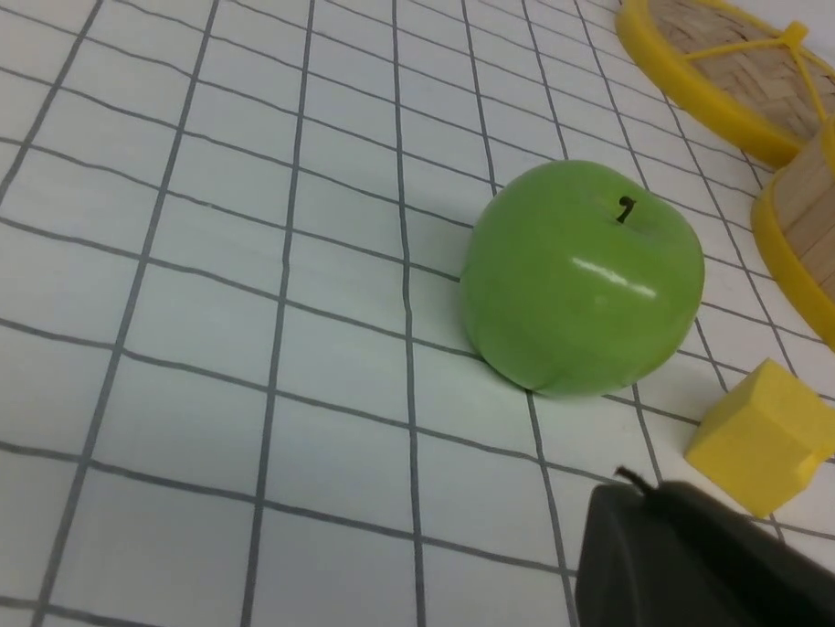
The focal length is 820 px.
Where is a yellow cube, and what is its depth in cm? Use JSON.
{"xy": [769, 432], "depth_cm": 28.1}
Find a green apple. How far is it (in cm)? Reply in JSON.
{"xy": [583, 268], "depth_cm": 25.2}
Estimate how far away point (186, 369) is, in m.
0.245
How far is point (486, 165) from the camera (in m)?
0.386
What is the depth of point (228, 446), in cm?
23.3
